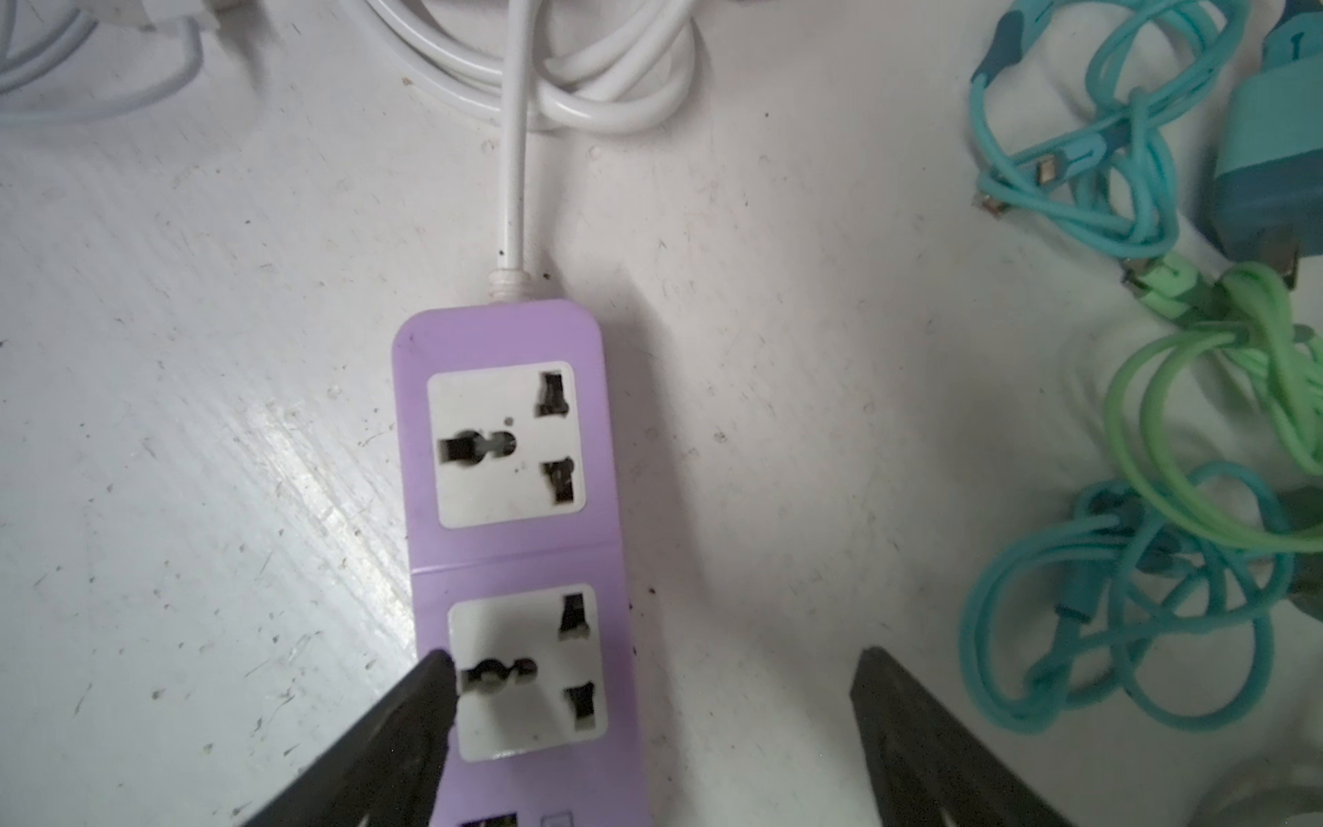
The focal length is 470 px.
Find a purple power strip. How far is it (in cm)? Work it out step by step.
Location: (576, 785)
Edge pixels: (412, 579), (623, 561)
Apparent span = √((623 − 412)² + (579 − 561)²) = 212 px
Real span ≈ 4.8 cm
Depth = focal length × real span ÷ apparent span = 470 × 4.8 ÷ 212 = 10.6 cm
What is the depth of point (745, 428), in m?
0.146
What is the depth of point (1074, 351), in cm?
16.0
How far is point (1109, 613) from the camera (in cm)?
13.5
